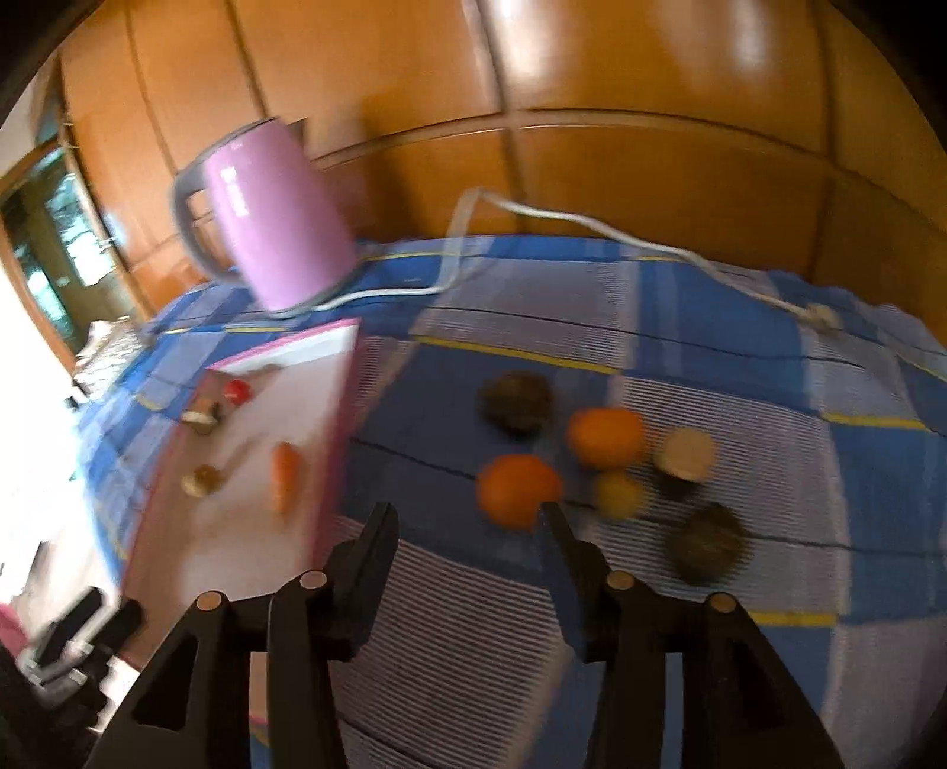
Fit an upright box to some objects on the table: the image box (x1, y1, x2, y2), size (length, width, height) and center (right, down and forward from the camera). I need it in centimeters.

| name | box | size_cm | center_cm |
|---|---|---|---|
| dark brown mushroom | [667, 503, 749, 585] | [3.9, 3.5, 2.3] | [11.3, 7.8, 13.6] |
| small yellow fruit | [594, 470, 647, 520] | [2.7, 2.0, 2.0] | [7.3, 5.8, 16.8] |
| orange fruit | [566, 408, 647, 470] | [4.3, 2.7, 3.0] | [7.1, 3.3, 18.5] |
| dark brown mushroom | [478, 370, 553, 438] | [4.4, 3.5, 2.2] | [2.7, 1.4, 22.0] |

